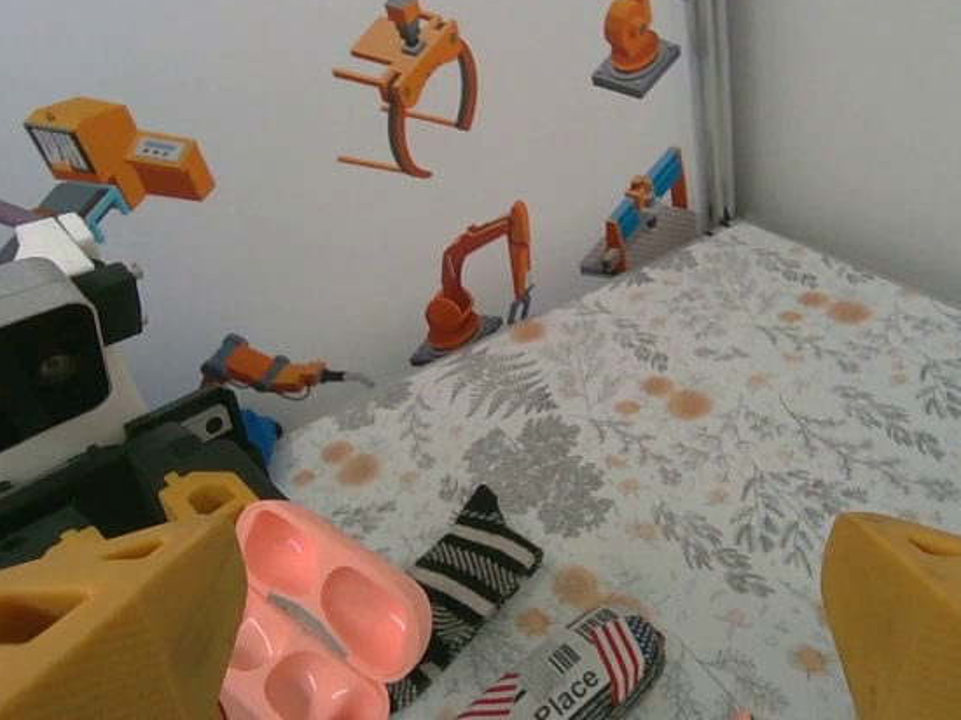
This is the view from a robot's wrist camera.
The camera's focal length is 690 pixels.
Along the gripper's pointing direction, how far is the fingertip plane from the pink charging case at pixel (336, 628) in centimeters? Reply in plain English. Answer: That'd be 3.8 cm.
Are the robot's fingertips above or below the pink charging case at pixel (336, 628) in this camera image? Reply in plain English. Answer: In the camera image, the robot's fingertips are above the pink charging case at pixel (336, 628).
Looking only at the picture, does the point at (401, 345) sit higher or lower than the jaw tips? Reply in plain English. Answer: In the picture, the point at (401, 345) appears higher than the jaw tips.
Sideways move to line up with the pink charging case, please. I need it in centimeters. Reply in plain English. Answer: 4.5 cm to the left to line up with the pink charging case.
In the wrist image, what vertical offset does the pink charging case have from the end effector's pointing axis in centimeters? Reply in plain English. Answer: Offset is 6.4 cm down.
